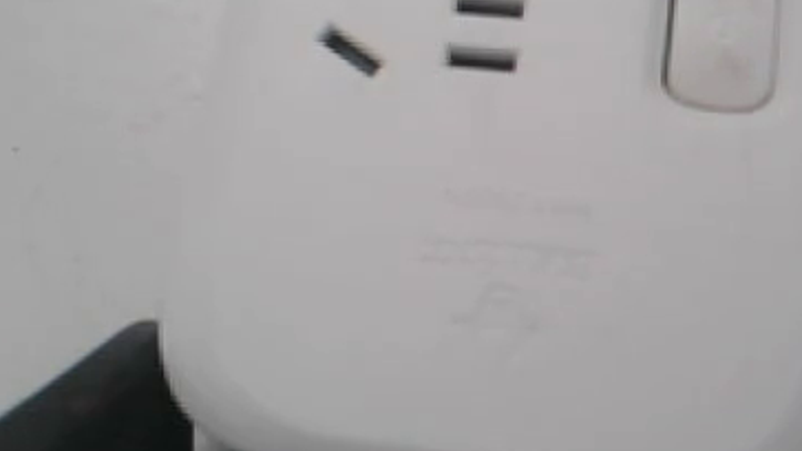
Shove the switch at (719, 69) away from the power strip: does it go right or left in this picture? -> Right.
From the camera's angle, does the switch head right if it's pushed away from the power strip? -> Yes.
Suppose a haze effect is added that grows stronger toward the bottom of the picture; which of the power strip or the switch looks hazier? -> The power strip.
